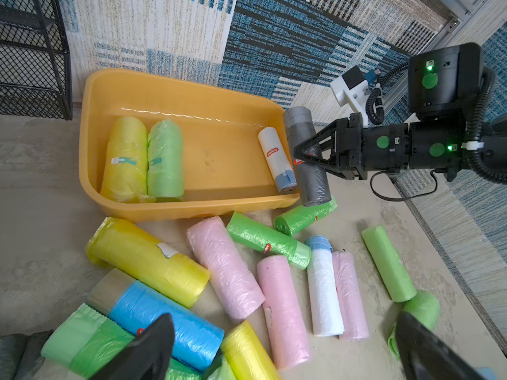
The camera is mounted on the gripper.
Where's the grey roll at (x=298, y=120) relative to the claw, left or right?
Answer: right
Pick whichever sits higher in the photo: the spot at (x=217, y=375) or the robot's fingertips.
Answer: the robot's fingertips
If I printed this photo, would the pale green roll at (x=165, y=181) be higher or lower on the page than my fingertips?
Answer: higher
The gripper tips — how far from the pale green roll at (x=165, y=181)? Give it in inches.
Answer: 11.3 inches
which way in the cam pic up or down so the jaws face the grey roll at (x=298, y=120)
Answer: up
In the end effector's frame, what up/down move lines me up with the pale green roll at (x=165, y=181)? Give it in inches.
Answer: down 1.6 inches
